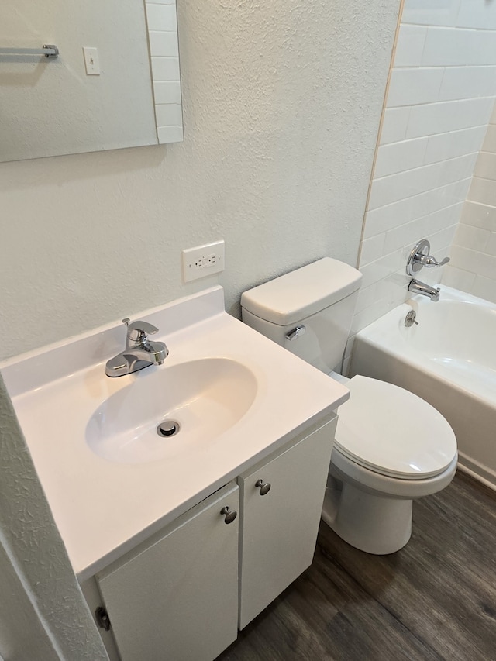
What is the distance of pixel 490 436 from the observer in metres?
1.66

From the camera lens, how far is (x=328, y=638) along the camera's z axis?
4.23ft

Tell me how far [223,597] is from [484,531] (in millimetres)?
1060

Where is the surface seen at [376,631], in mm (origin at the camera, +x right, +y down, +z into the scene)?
(381, 893, 1305)

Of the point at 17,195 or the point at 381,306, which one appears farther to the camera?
the point at 381,306

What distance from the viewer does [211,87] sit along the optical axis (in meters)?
0.97

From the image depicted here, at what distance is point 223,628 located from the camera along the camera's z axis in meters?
1.10

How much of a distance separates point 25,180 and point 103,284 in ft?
0.91

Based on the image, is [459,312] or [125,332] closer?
[125,332]

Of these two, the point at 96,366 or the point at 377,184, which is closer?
the point at 96,366

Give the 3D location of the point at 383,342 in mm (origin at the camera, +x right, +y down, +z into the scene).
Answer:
(569, 52, 1848)

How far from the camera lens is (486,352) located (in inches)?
83.3

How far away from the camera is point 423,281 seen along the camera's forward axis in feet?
7.04

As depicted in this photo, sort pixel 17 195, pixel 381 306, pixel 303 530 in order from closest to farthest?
pixel 17 195 → pixel 303 530 → pixel 381 306

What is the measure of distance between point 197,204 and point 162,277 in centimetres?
20

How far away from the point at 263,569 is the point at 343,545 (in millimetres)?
510

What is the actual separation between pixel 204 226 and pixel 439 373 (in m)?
1.14

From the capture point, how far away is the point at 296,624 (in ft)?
4.32

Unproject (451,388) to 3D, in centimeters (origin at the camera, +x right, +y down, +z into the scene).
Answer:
(78, 22, 169)

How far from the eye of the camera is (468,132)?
1.80m

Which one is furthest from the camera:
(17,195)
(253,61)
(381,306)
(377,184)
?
(381,306)

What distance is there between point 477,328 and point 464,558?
1.07m

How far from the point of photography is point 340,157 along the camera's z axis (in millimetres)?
1350
